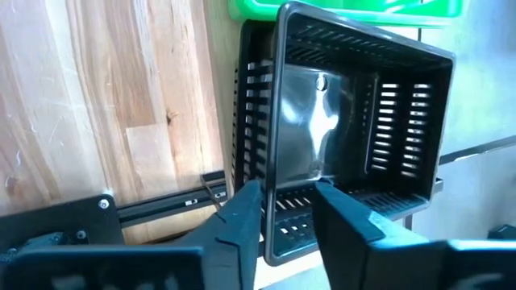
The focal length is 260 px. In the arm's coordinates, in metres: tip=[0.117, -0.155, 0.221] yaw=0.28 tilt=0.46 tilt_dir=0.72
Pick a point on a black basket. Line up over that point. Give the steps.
Black basket: pixel (343, 84)
Where the gripper would land: (192, 130)
Offset right in the picture ≈ 0.091 m
Offset up in the picture ≈ 0.050 m
Picture right, in the arm's axes = (cos(yaw), sin(yaw)) = (cos(0.28), sin(0.28)) = (0.961, 0.276)
Picture up, in the arm's axes = (-sin(yaw), cos(yaw)) = (-0.276, 0.961)
Move = offset right · picture right + offset up · picture up = 0.091 · (0.961, 0.276) + 0.050 · (-0.276, 0.961) = (0.074, 0.073) m
Goal = tip + move = (0.117, -0.155) + (0.074, 0.073) = (0.191, -0.082) m
Distance to move = √(0.074² + 0.073²) = 0.104 m
Lined up before moving (within 0.02 m)? 0.104 ≥ 0.02, so no
